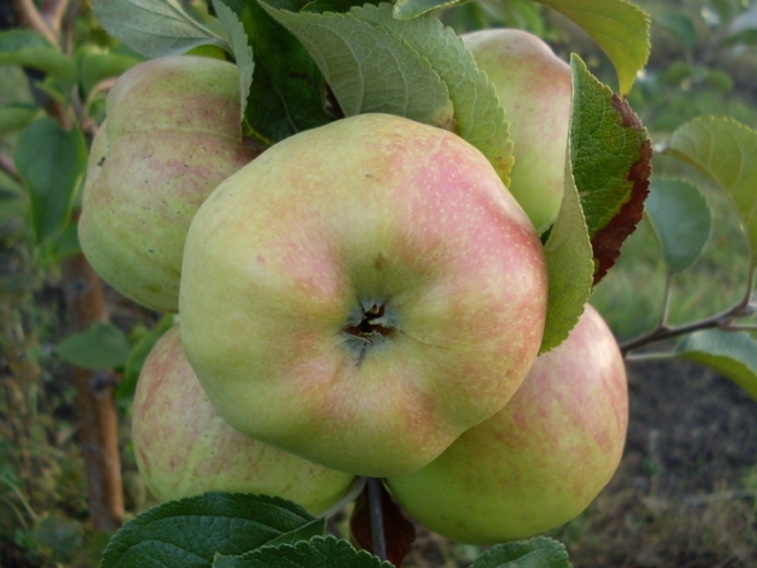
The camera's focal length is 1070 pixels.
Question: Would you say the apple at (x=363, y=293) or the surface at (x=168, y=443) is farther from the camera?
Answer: the surface at (x=168, y=443)

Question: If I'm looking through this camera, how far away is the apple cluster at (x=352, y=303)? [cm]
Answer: approximately 24.4 cm

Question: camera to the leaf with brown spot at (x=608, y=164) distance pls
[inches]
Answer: approximately 10.1 in

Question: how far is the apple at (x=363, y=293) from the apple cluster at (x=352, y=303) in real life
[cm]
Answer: approximately 0.3 cm

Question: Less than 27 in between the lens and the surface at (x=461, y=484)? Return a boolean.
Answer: true

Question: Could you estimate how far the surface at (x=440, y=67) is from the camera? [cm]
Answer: approximately 26.4 cm

